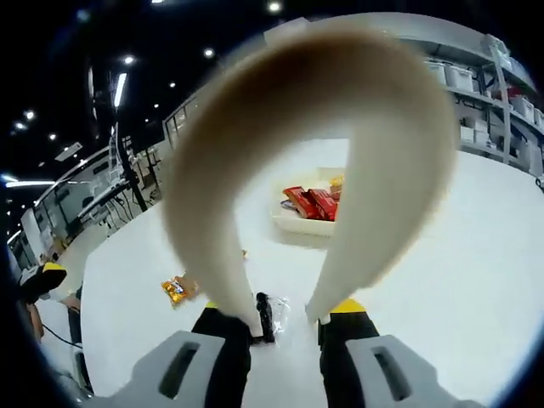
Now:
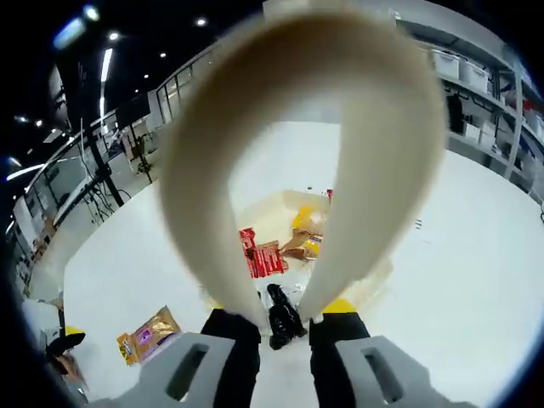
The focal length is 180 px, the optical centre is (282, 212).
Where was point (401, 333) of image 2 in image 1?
[428, 236]
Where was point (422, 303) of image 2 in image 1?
[436, 221]
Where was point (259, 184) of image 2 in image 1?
[292, 176]
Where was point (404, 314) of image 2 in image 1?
[425, 227]
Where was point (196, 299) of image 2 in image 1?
[259, 239]
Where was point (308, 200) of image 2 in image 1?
[336, 172]
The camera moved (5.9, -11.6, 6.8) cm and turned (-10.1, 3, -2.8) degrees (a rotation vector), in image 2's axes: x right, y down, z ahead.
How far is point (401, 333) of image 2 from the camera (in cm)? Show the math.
Same point in image 1: (428, 236)
Lens distortion: too large to triangulate
Depth by eye ~ 12.2 cm
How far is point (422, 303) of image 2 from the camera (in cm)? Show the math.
Same point in image 1: (436, 221)
Lens distortion: too large to triangulate
Depth by eye ~ 14.0 cm
